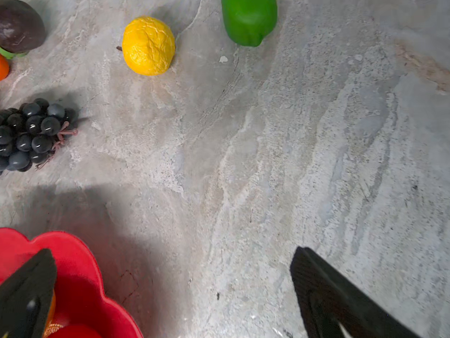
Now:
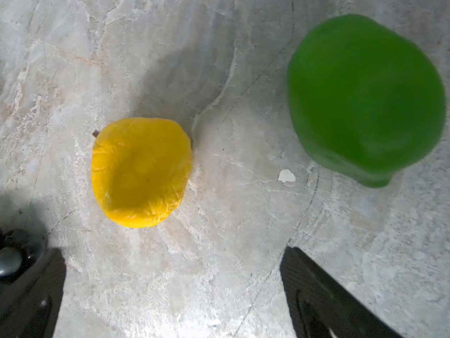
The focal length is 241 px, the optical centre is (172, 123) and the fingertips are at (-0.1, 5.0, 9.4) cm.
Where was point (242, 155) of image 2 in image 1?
[202, 51]
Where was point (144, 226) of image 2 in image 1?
[149, 75]
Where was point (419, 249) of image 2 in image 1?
[282, 85]
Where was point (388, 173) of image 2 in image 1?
[259, 39]
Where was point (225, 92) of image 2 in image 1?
[194, 21]
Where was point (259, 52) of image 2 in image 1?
[212, 1]
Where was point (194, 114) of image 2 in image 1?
[177, 33]
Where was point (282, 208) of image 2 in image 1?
[220, 75]
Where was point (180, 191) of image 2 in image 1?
[169, 59]
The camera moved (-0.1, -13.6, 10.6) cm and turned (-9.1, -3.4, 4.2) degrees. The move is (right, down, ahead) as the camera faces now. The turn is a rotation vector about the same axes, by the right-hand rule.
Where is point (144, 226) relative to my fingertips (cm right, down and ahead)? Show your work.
Same point in image 1: (149, 75)
Lens distortion: small
Corrected for the turn = (149, 75) rotated by (9.1, 3.4, -4.2) degrees = (158, 35)
Shift in y = 35 − 226 = -191 px
Pixels from centre = 35 − 123 = -88 px
Depth = (focal length × move down − pixels from centre × move ahead) / shift = (241 × (-13.6) − (-88) × 10.6) / (-191) = (-3277.6 − (-932.8)) / (-191) = -2344.8 / (-191) = 12.3 cm
Right of the camera ≈ -1.4 cm
Down from the camera ≈ 4.9 cm
From the fingertips = (right, down, depth) − fingertips = (-1.4, 4.9, 12.3) − (-0.1, 5.0, 9.4) = (-1.3, -0.1, 2.9) cm
Would the fingertips close on that exact spot? no
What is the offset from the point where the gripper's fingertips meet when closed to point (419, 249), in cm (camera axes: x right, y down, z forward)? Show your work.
Same point in image 1: (282, 85)
Lens distortion: small
Corrected for the turn = (282, 85) rotated by (9.1, 3.4, -4.2) degrees = (300, 33)
Shift in y = 33 − 249 = -216 px
Pixels from centre = 33 − 123 = -90 px
Depth = (focal length × move down − pixels from centre × move ahead) / shift = (241 × (-13.6) − (-90) × 10.6) / (-216) = (-3277.6 − (-954)) / (-216) = -2323.6 / (-216) = 10.8 cm
Right of the camera ≈ 11.1 cm
Down from the camera ≈ 5.3 cm
From the fingertips = (right, down, depth) − fingertips = (11.1, 5.3, 10.8) − (-0.1, 5.0, 9.4) = (11.2, 0.3, 1.4) cm
Would the fingertips close on that exact spot? no
